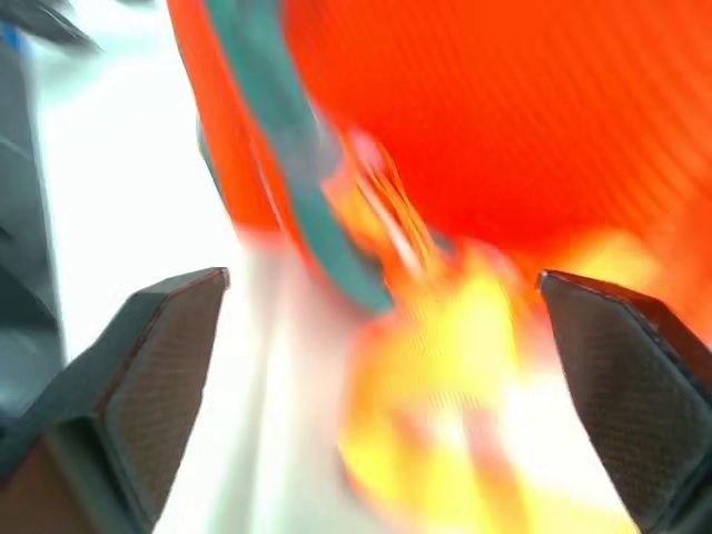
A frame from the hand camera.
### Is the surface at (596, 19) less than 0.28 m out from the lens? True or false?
True.

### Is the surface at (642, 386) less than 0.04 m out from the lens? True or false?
False.

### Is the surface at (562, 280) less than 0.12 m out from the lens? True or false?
True.

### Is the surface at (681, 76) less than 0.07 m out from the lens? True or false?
False.

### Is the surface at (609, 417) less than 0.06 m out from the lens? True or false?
False.

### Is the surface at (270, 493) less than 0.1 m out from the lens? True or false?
False.

